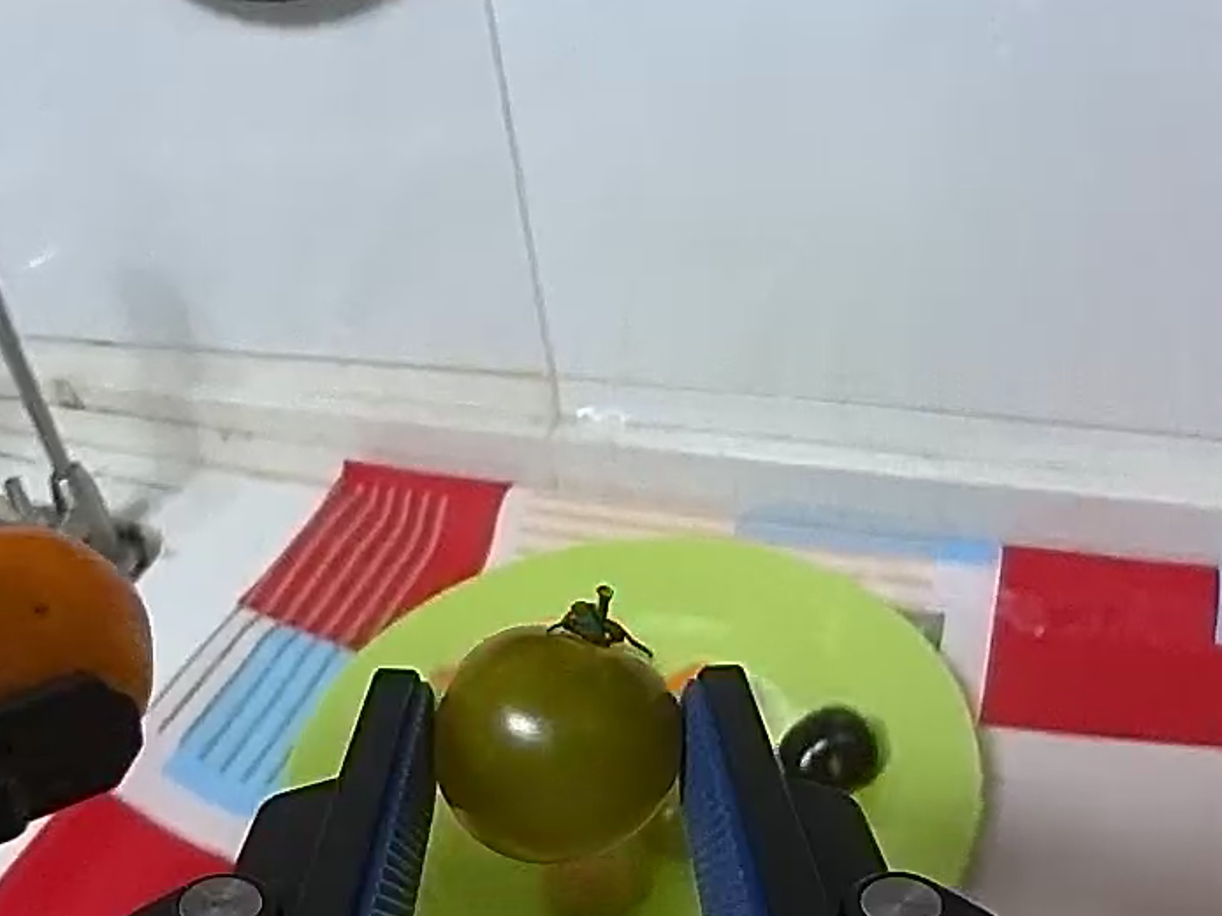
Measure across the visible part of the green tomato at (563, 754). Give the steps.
Physical size ≈ 2.7 cm
Edges: (510, 628), (605, 853)
Size in the image = √((605 − 510)² + (853 − 628)²) = 244 px
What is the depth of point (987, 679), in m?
0.339
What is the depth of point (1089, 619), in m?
0.344
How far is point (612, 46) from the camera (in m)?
0.356
